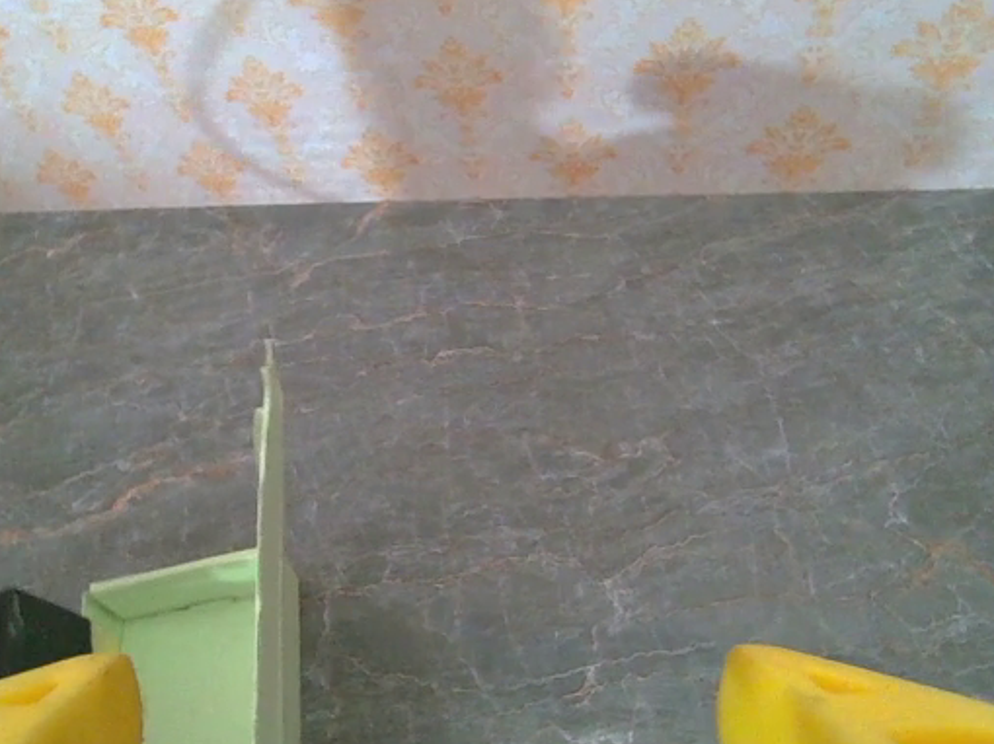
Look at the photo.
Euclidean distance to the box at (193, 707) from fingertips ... 13.1 inches.
